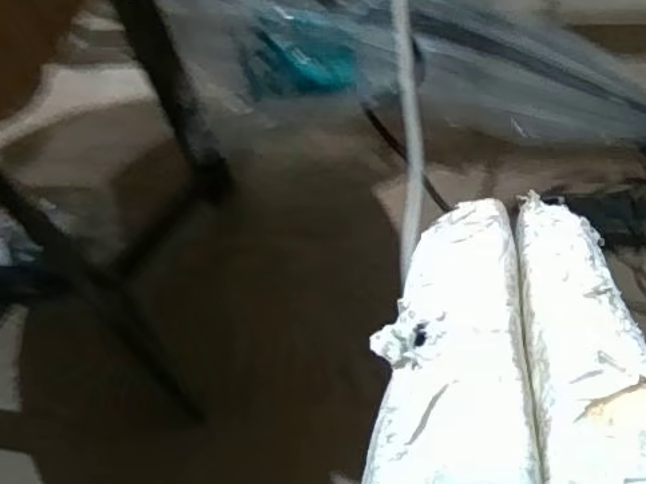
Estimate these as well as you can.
distance camera point (198, 348)
Roughly is fine.
79 cm from the camera.

What's the z-distance of point (546, 58) from the camera? Roughly is fine.
Point (546, 58) sits about 74 cm away.

Find the distance between point (332, 429) and the camera. Roughly is fine.
74 cm or so.

What's the camera depth reading for point (532, 7)? Roughly is fine.
83 cm.

Can you estimate how far point (332, 429) is from point (532, 7)? Roughly is fine.
It's about 45 cm.

How far into the scene is point (341, 377), counting from the camera? Roughly is fine.
Close to 76 cm.

Give the depth of point (381, 244) relative to the camera. Roughly is fine.
81 cm or so.

the depth at point (282, 74)? Roughly is fine.
72 cm or so.

